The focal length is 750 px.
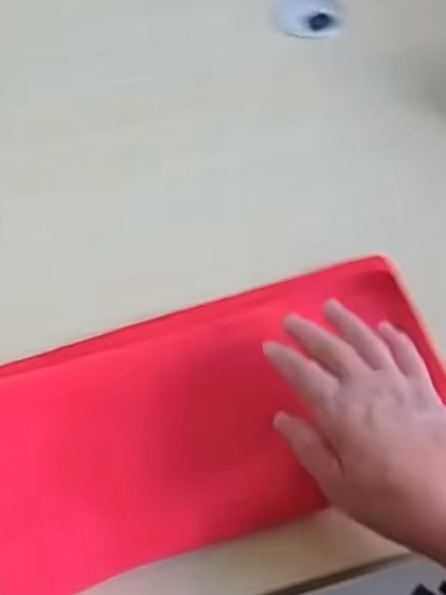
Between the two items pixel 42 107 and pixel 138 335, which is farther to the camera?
pixel 42 107

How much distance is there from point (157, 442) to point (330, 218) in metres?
0.373

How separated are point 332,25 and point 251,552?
518 millimetres

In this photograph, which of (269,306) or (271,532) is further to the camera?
(269,306)

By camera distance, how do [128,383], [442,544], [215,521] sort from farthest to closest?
[128,383] → [215,521] → [442,544]

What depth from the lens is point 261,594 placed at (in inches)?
16.69

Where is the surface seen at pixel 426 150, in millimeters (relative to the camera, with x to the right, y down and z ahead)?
(186, -132, 693)

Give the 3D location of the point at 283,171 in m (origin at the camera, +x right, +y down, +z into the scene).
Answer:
(0.063, -0.126, 0.781)

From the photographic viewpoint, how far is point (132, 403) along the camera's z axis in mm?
464

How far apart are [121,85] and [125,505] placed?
52.3cm

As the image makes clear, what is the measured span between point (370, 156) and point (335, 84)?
0.085 metres

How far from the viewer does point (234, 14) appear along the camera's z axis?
2.695ft

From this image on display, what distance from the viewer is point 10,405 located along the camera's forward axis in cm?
45.9

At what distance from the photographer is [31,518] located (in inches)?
16.72

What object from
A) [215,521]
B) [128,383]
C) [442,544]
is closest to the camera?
[442,544]

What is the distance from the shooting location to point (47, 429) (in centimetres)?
45.6

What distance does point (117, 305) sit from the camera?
2.605 ft

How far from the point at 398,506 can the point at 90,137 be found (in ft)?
1.914

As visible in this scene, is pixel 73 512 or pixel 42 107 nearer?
pixel 73 512

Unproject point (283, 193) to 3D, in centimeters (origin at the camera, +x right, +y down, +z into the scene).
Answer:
(6.3, -10.3, 77.8)

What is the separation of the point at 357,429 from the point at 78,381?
18.4 centimetres

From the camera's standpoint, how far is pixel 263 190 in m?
0.789

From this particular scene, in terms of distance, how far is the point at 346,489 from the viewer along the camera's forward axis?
1.230 feet
